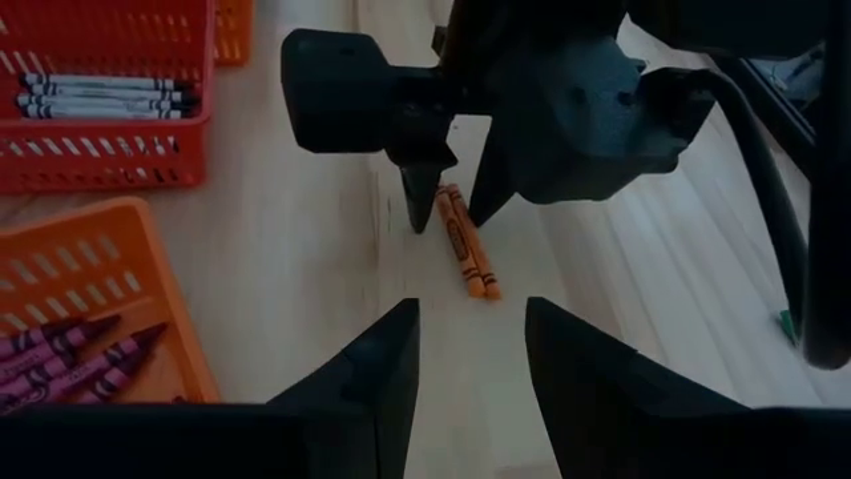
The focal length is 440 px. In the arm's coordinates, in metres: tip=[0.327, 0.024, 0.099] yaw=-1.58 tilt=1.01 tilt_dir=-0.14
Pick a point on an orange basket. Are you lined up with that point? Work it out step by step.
Orange basket: pixel (84, 261)
Where the gripper would land, going straight down: (402, 425)
Gap right in the image ≈ -0.139 m
Gap up in the image ≈ 0.048 m
Image right, in the arm's axes = (cos(yaw), sin(yaw)) = (cos(-1.58), sin(-1.58)) = (-0.009, -1.000)
Image up, in the arm's axes = (-sin(yaw), cos(yaw)) = (1.000, -0.009)
Move = gap right · image right + gap up · image up = -0.139 · (-0.009, -1.000) + 0.048 · (1.000, -0.009) = (0.049, 0.139) m
Target = tip + move = (0.327, 0.024) + (0.049, 0.139) = (0.376, 0.163) m
Distance to move = √(0.049² + 0.139²) = 0.147 m
Lined up (within 0.02 m)? 0.147 ≥ 0.02, so no
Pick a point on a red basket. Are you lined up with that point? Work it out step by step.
Red basket: pixel (96, 37)
Where the gripper would land, going straight down: (402, 425)
Gap right in the image ≈ -0.193 m
Gap up in the image ≈ 0.189 m
Image right, in the arm's axes = (cos(yaw), sin(yaw)) = (cos(-1.58), sin(-1.58)) = (-0.009, -1.000)
Image up, in the arm's axes = (-sin(yaw), cos(yaw)) = (1.000, -0.009)
Move = gap right · image right + gap up · image up = -0.193 · (-0.009, -1.000) + 0.189 · (1.000, -0.009) = (0.191, 0.191) m
Target = tip + move = (0.327, 0.024) + (0.191, 0.191) = (0.518, 0.215) m
Distance to move = √(0.191² + 0.191²) = 0.270 m
Lined up (within 0.02 m)? 0.270 ≥ 0.02, so no
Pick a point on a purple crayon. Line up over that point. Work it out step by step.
Purple crayon: pixel (33, 337)
Where the gripper would land, going straight down: (402, 425)
Gap right in the image ≈ -0.157 m
Gap up in the image ≈ 0.024 m
Image right, in the arm's axes = (cos(yaw), sin(yaw)) = (cos(-1.58), sin(-1.58)) = (-0.009, -1.000)
Image up, in the arm's axes = (-sin(yaw), cos(yaw)) = (1.000, -0.009)
Move = gap right · image right + gap up · image up = -0.157 · (-0.009, -1.000) + 0.024 · (1.000, -0.009) = (0.025, 0.157) m
Target = tip + move = (0.327, 0.024) + (0.025, 0.157) = (0.352, 0.181) m
Distance to move = √(0.025² + 0.157²) = 0.159 m
Lined up already (within 0.02 m)? 0.159 ≥ 0.02, so no
